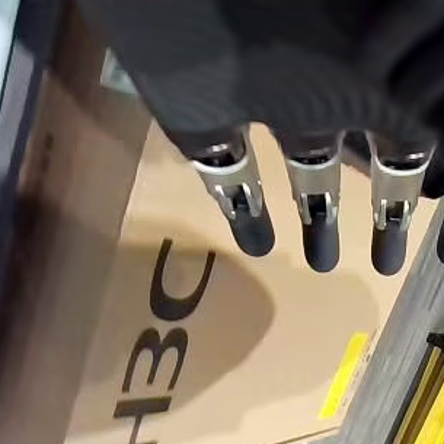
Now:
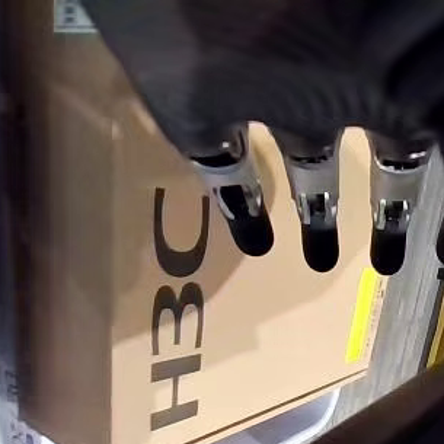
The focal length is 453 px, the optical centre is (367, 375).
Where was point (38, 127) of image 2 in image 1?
[63, 158]
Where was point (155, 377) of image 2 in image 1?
[118, 414]
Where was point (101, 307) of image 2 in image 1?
[80, 338]
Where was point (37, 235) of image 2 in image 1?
[35, 255]
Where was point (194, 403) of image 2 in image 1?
[152, 443]
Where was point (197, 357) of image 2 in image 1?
[166, 399]
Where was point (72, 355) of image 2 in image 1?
[38, 377]
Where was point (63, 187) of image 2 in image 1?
[73, 217]
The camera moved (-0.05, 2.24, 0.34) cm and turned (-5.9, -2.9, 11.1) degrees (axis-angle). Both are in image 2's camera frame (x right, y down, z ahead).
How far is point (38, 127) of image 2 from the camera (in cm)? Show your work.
In image 1: (63, 158)
Lens distortion: small
Without the rotation = (63, 158) rotated by (5.9, 2.9, -11.1) degrees = (41, 170)
Parallax in y = 170 - 127 = 43 px
Pixels from centre = 170 - 375 = -205 px
Depth = (focal length · move down - pixels from centre · move ahead) / parallax = (453 · 2.24 - (-205) · 0.34) / 43 = (1014.72 - (-69.7)) / 43 = 1084.42 / 43 = 25.2 cm
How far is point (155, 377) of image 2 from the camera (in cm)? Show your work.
In image 1: (118, 414)
Lens distortion: small
Without the rotation = (118, 414) rotated by (5.9, 2.9, -11.1) degrees = (156, 411)
Parallax in y = 411 - 377 = 34 px
Pixels from centre = 411 - 375 = 36 px
Depth = (focal length · move down - pixels from centre · move ahead) / parallax = (453 · 2.24 - 36 · 0.34) / 34 = (1014.72 - 12.24) / 34 = 1002.48 / 34 = 29.5 cm
